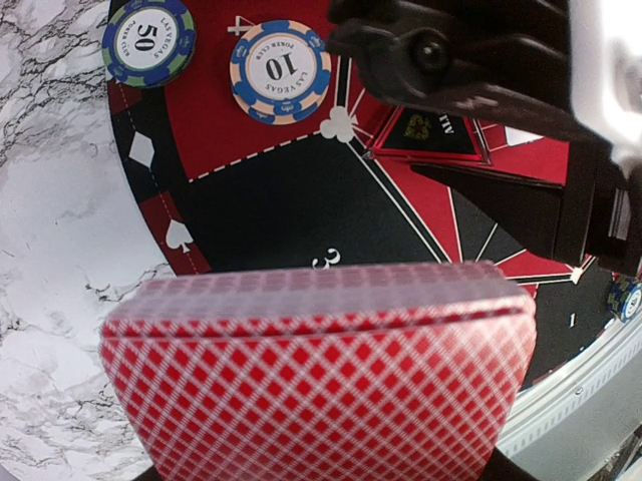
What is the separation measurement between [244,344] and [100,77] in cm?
14.9

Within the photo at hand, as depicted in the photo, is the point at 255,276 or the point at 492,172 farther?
the point at 492,172

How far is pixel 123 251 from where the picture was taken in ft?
0.472

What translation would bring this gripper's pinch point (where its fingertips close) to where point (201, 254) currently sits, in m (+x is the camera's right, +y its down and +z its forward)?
(-0.060, -0.050, 0.057)

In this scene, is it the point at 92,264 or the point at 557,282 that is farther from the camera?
the point at 557,282

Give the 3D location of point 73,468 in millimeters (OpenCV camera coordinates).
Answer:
(-210, 183, 184)

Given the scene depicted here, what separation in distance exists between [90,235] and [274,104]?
0.354 feet

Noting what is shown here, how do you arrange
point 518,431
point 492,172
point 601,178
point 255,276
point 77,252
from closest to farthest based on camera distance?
point 255,276 → point 601,178 → point 492,172 → point 77,252 → point 518,431

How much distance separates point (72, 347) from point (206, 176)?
0.430ft

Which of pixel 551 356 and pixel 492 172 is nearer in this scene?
pixel 492 172

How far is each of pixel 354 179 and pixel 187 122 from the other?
0.079 meters

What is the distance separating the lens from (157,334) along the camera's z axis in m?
0.038

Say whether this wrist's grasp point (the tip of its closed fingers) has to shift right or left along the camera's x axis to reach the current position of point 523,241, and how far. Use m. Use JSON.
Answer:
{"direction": "right", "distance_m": 0.062}

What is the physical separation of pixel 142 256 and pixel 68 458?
0.207 meters

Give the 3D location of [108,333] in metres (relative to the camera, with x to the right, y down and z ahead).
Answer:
(-0.029, 0.012, 0.038)

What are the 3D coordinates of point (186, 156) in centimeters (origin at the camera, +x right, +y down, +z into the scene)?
(-6.1, -3.9, 13.5)

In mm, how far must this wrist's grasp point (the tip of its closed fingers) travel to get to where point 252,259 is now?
87

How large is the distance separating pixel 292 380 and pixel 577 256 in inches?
3.50

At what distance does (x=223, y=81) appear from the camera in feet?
0.419

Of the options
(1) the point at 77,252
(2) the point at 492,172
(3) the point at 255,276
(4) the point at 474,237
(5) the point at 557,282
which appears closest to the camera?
(3) the point at 255,276

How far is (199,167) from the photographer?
0.138 m

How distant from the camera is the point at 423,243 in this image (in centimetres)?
17.1

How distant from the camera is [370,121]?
0.479 ft

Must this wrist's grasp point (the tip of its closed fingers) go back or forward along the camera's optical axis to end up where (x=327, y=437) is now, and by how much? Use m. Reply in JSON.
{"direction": "back", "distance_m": 0.048}

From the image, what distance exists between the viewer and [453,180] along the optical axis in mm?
123

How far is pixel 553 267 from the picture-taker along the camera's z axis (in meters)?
0.199

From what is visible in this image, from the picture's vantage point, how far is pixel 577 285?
21.2 cm
